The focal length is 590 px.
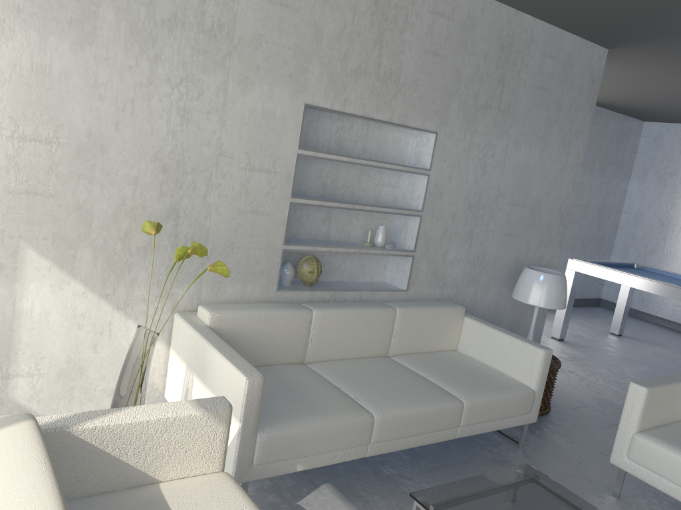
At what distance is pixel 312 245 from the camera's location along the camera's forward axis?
10.5ft

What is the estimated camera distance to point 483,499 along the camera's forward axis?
2385mm

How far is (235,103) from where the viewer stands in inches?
109

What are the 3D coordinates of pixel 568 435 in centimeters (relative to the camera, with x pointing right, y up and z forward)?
(140, -111, 361)

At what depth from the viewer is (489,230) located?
398 centimetres

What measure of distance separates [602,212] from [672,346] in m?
1.96

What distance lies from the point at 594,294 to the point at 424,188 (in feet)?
17.4

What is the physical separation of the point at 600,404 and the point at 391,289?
191cm

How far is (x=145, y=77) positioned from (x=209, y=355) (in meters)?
1.22

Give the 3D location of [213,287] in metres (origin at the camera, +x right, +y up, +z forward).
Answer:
(-0.63, -0.16, 2.93)

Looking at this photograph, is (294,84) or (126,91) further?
(294,84)

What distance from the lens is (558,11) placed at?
3543mm

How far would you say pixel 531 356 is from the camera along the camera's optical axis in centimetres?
328

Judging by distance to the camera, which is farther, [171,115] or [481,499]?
[171,115]

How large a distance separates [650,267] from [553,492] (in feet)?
14.4

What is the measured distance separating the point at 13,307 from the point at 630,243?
24.2 ft

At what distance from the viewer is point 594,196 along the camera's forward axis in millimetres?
7390

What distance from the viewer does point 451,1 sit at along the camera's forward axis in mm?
3347

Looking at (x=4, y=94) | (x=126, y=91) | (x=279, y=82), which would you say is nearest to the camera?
(x=4, y=94)

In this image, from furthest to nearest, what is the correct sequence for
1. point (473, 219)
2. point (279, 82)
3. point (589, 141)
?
point (589, 141) > point (473, 219) > point (279, 82)

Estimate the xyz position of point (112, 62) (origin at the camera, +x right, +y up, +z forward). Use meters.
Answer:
(-0.94, 0.80, 2.43)

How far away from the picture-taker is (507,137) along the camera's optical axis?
3865 mm

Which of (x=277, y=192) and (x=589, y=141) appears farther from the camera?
(x=589, y=141)
